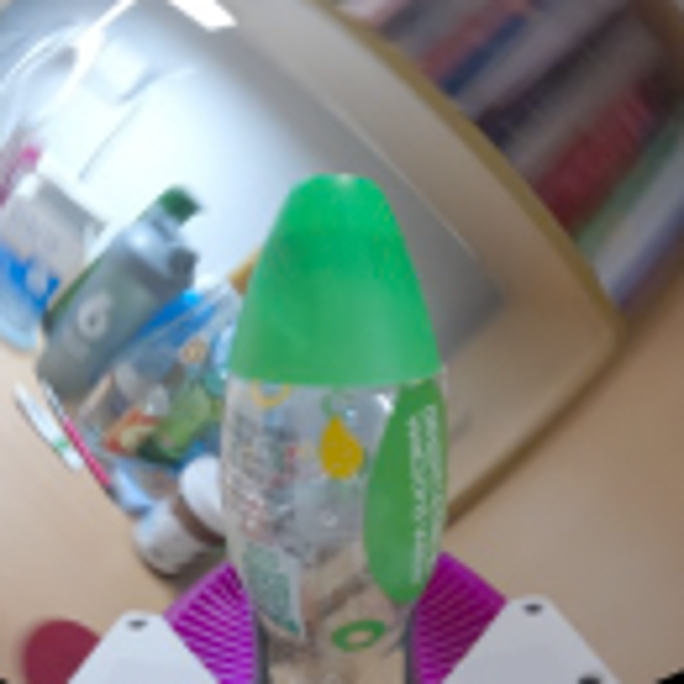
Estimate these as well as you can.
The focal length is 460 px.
far object pixel (144, 376) vs pixel (460, 260):
pixel (460, 260)
depth reading for pixel (34, 423) (m):
0.370
deeper of pixel (544, 276) and pixel (213, 139):
pixel (213, 139)
pixel (260, 71) camera range (m):
0.643
pixel (455, 534) depth from viewpoint (m):
0.366
estimated 3D distance, pixel (544, 276) to pixel (144, 376) (m):
0.401
measured distance pixel (455, 534) to pixel (213, 139) (m):
0.645
